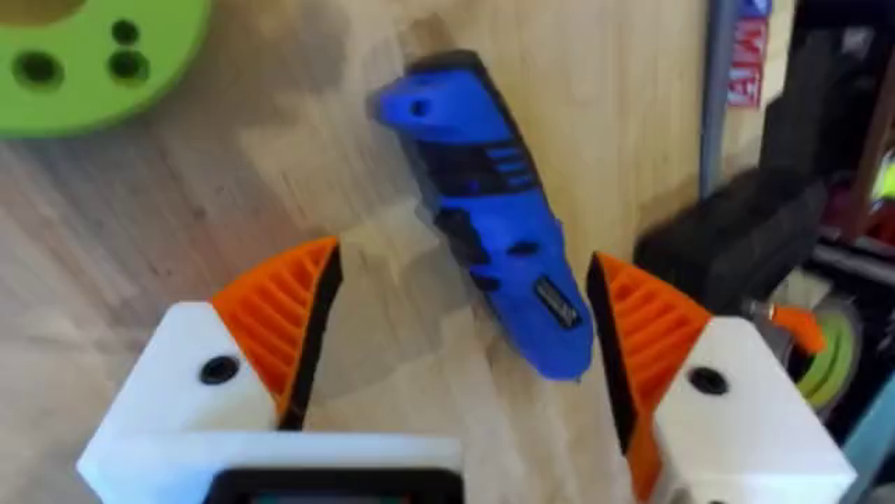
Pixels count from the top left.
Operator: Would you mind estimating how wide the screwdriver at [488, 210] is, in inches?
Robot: ~1.9 in
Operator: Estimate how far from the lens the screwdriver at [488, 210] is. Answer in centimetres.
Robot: ~21.4 cm
